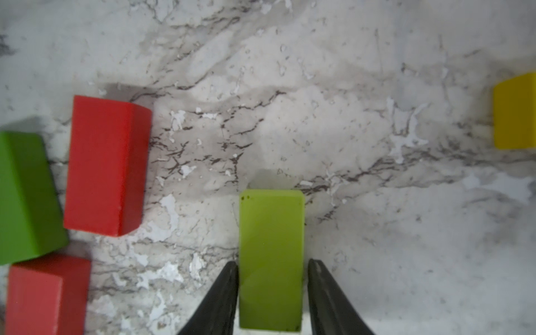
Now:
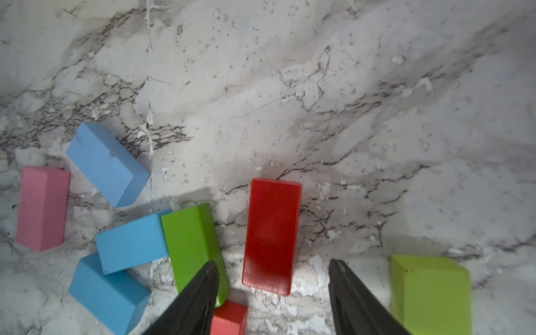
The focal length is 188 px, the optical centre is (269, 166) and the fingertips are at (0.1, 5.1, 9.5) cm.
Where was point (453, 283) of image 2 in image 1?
[287, 210]
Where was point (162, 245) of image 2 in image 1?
out of view
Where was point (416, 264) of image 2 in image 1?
[256, 192]
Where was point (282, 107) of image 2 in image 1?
[130, 16]
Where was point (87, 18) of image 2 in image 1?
out of view
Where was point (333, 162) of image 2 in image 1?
[188, 86]
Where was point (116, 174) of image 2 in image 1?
out of view
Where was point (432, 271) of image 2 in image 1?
[268, 198]
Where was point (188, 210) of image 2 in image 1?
out of view
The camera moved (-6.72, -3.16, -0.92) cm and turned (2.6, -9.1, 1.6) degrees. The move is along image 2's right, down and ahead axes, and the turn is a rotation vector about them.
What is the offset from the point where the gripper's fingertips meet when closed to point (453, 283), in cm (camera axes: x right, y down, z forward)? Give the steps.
Same point in image 1: (287, 210)
Lens distortion: small
Without the rotation = (287, 210) rotated by (-2.6, 9.1, -1.6) degrees = (320, 220)
Disparity in x = 320 − 453 = -133 px
Pixels from centre = 320 − 269 = 51 px
Depth = (focal length × move right − pixels from centre × move ahead) / disparity = (188 × (-6.72) − 51 × (-0.92)) / (-133) = (-1263.36 − (-46.92)) / (-133) = -1216.44 / (-133) = 9.1 cm
Right of the camera ≈ 8.9 cm
Down from the camera ≈ 5.3 cm
Offset = (right, down, depth) − fingertips = (8.9, 5.3, 9.1) − (0.1, 5.1, 9.5) = (8.8, 0.2, -0.4) cm
Between the fingers? no
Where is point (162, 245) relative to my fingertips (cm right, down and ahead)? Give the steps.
Same point in image 1: out of view, so can't triangulate
Depth ≈ 12.6 cm
Right of the camera ≈ -7.2 cm
Down from the camera ≈ 5.0 cm
Offset = (right, down, depth) − fingertips = (-7.2, 5.0, 12.6) − (0.1, 5.1, 9.5) = (-7.3, -0.1, 3.1) cm
Between the fingers? no
